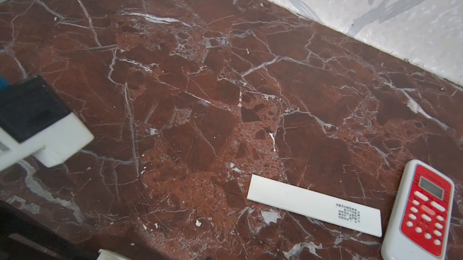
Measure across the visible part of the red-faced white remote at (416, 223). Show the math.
Physical span ~ 6.2 cm
Edges: (390, 219), (448, 229)
Span in pixels = sqrt((448 - 390)**2 + (229 - 219)**2) = 59 px
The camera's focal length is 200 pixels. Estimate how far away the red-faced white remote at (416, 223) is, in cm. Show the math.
Depth = focal length * physical span / span in pixels = 200 * 6.2 / 59 = 21.0 cm
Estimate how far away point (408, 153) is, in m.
0.280
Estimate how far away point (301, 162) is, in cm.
25.8
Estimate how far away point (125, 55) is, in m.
0.316
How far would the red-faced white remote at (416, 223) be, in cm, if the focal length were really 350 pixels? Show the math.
Depth = focal length * physical span / span in pixels = 350 * 6.2 / 59 = 36.8 cm
